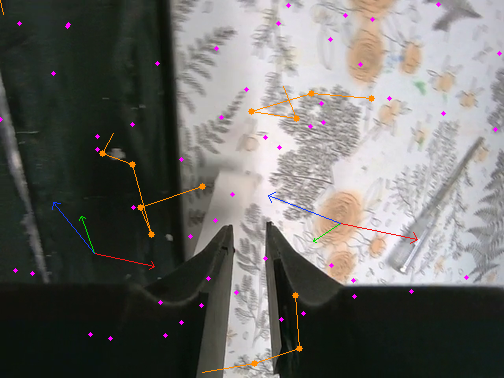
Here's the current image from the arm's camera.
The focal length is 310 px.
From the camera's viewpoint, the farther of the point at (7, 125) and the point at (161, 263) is the point at (161, 263).
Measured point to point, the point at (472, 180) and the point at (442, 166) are 5 cm apart.
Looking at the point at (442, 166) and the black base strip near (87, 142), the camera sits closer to the black base strip near (87, 142).
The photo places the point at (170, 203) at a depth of 16 cm.
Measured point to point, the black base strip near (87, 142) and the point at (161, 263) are 7 cm apart.
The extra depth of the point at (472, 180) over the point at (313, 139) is 9 cm.
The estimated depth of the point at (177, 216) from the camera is 17 cm.
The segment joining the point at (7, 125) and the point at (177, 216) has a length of 8 cm.
